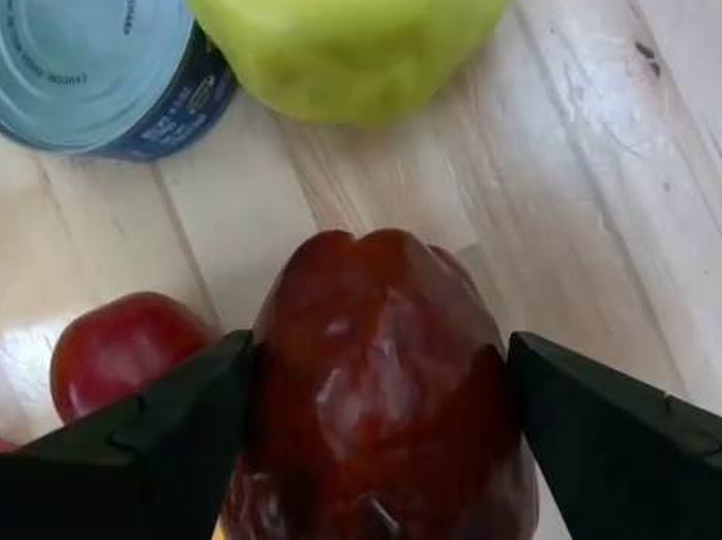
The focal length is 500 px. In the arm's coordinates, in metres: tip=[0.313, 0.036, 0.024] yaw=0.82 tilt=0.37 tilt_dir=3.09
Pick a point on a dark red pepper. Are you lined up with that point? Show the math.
Dark red pepper: at (377, 388)
Spot straight below the gripper: (383, 351)
Gap right in the picture ≈ 0.003 m
Gap up in the picture ≈ 0.000 m
Picture right, in the arm's axes = (cos(yaw), sin(yaw)) = (cos(0.82), sin(0.82)) = (0.682, 0.731)
Picture up, in the arm's axes = (-sin(yaw), cos(yaw)) = (-0.731, 0.682)
Move = gap right * picture right + gap up * picture up = 0.003 * (0.682, 0.731) + 0.000 * (-0.731, 0.682) = (0.002, 0.002) m
Goal = tip + move = (0.313, 0.036) + (0.002, 0.002) = (0.315, 0.038) m
Distance to move = sqrt(0.002^2 + 0.002^2) = 0.003 m
Lined up (within 0.02 m)? 0.003 < 0.02, so yes
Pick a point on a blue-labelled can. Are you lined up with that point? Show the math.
Blue-labelled can: at (73, 63)
Spot straight below the gripper: (383, 351)
Gap right in the picture ≈ -0.092 m
Gap up in the picture ≈ 0.074 m
Picture right, in the arm's axes = (cos(yaw), sin(yaw)) = (cos(0.82), sin(0.82)) = (0.682, 0.731)
Picture up, in the arm's axes = (-sin(yaw), cos(yaw)) = (-0.731, 0.682)
Move = gap right * picture right + gap up * picture up = -0.092 * (0.682, 0.731) + 0.074 * (-0.731, 0.682) = (-0.117, -0.017) m
Goal = tip + move = (0.313, 0.036) + (-0.117, -0.017) = (0.196, 0.019) m
Distance to move = sqrt((-0.117)^2 + (-0.017)^2) = 0.118 m
Lined up (within 0.02 m)? 0.118 >= 0.02, so no
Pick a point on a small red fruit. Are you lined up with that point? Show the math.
Small red fruit: at (127, 353)
Spot straight below the gripper: (383, 351)
Gap right in the picture ≈ -0.071 m
Gap up in the picture ≈ -0.007 m
Picture right, in the arm's axes = (cos(yaw), sin(yaw)) = (cos(0.82), sin(0.82)) = (0.682, 0.731)
Picture up, in the arm's axes = (-sin(yaw), cos(yaw)) = (-0.731, 0.682)
Move = gap right * picture right + gap up * picture up = -0.071 * (0.682, 0.731) + (-0.007) * (-0.731, 0.682) = (-0.043, -0.057) m
Goal = tip + move = (0.313, 0.036) + (-0.043, -0.057) = (0.270, -0.021) m
Distance to move = sqrt((-0.043)^2 + (-0.057)^2) = 0.071 m
Lined up (within 0.02 m)? 0.071 >= 0.02, so no
